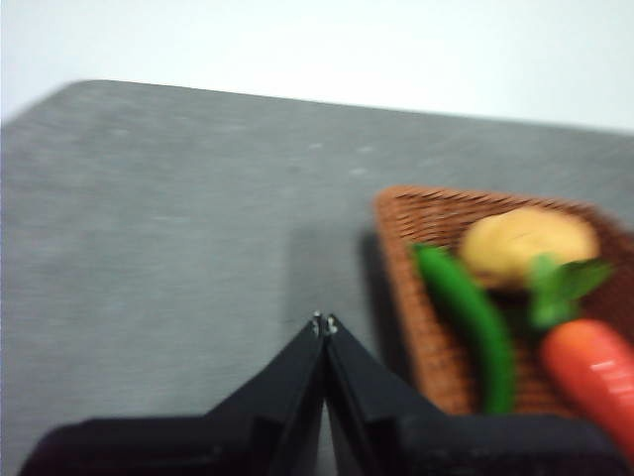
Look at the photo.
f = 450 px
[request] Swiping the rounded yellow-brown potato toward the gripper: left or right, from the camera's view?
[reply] left
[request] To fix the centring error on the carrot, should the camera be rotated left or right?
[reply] right
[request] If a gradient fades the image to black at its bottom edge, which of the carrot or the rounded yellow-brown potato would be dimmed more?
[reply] the carrot
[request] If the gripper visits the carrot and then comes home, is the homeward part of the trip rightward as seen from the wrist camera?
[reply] no
